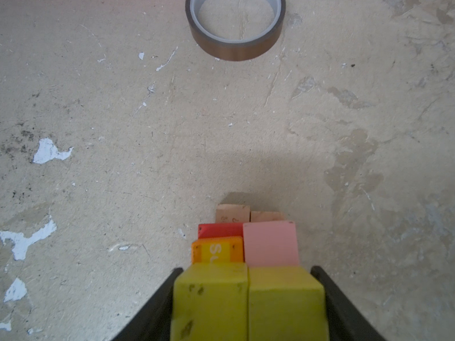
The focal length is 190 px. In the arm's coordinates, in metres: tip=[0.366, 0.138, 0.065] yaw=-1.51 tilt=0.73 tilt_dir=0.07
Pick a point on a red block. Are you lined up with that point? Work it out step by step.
Red block: pixel (211, 230)
Going straight down, the gripper lands at: (244, 279)
Error right in the picture ≈ -0.021 m
Error up in the picture ≈ 0.021 m
Picture right, in the arm's axes = (cos(yaw), sin(yaw)) = (cos(-1.51), sin(-1.51)) = (0.061, -0.998)
Picture up, in the arm's axes = (-sin(yaw), cos(yaw)) = (0.998, 0.061)
Move = error right × picture right + error up × picture up = -0.021 × (0.061, -0.998) + 0.021 × (0.998, 0.061) = (0.020, 0.022) m
New position = tip + move = (0.366, 0.138) + (0.020, 0.022) = (0.386, 0.160) m
Length of the move = √(0.020² + 0.022²) = 0.030 m
Lined up (within 0.02 m)? 0.030 ≥ 0.02, so no
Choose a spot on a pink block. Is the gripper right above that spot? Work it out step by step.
Pink block: pixel (270, 246)
Going straight down, the gripper lands at: (244, 279)
Error right in the picture ≈ 0.014 m
Error up in the picture ≈ 0.013 m
Picture right, in the arm's axes = (cos(yaw), sin(yaw)) = (cos(-1.51), sin(-1.51)) = (0.061, -0.998)
Picture up, in the arm's axes = (-sin(yaw), cos(yaw)) = (0.998, 0.061)
Move = error right × picture right + error up × picture up = 0.014 × (0.061, -0.998) + 0.013 × (0.998, 0.061) = (0.014, -0.013) m
New position = tip + move = (0.366, 0.138) + (0.014, -0.013) = (0.380, 0.125) m
Length of the move = √(0.014² + (-0.013)²) = 0.019 m
Lined up (within 0.02 m)? 0.019 < 0.02, so yes
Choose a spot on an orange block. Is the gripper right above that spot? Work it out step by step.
Orange block: pixel (219, 249)
Going straight down, the gripper lands at: (244, 279)
Error right in the picture ≈ -0.014 m
Error up in the picture ≈ 0.012 m
Picture right, in the arm's axes = (cos(yaw), sin(yaw)) = (cos(-1.51), sin(-1.51)) = (0.061, -0.998)
Picture up, in the arm's axes = (-sin(yaw), cos(yaw)) = (0.998, 0.061)
Move = error right × picture right + error up × picture up = -0.014 × (0.061, -0.998) + 0.012 × (0.998, 0.061) = (0.011, 0.015) m
New position = tip + move = (0.366, 0.138) + (0.011, 0.015) = (0.377, 0.153) m
Length of the move = √(0.011² + 0.015²) = 0.019 m
Lined up (within 0.02 m)? 0.019 < 0.02, so yes
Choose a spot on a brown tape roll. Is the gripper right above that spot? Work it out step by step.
Brown tape roll: pixel (228, 49)
Going straight down, the gripper lands at: (244, 279)
Error right in the picture ≈ -0.015 m
Error up in the picture ≈ 0.165 m
Picture right, in the arm's axes = (cos(yaw), sin(yaw)) = (cos(-1.51), sin(-1.51)) = (0.061, -0.998)
Picture up, in the arm's axes = (-sin(yaw), cos(yaw)) = (0.998, 0.061)
Move = error right × picture right + error up × picture up = -0.015 × (0.061, -0.998) + 0.165 × (0.998, 0.061) = (0.164, 0.025) m
New position = tip + move = (0.366, 0.138) + (0.164, 0.025) = (0.530, 0.163) m
Length of the move = √(0.164² + 0.025²) = 0.166 m
Lined up (within 0.02 m)? 0.166 ≥ 0.02, so no
